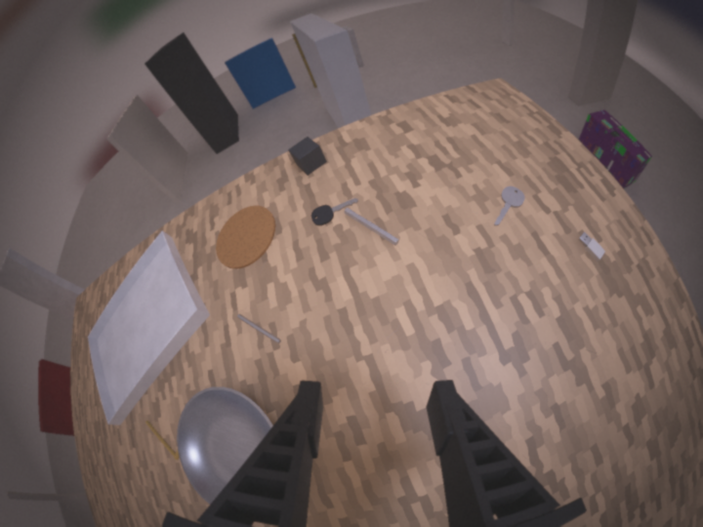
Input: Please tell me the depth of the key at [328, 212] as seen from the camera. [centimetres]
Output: 31.3 cm
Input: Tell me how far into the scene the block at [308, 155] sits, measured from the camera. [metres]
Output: 0.328 m
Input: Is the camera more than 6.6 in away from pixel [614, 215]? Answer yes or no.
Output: yes
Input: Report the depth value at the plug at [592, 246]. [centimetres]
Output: 21.0 cm
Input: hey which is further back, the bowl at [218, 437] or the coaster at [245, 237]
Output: the coaster
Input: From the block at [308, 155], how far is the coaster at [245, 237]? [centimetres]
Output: 13.0 cm
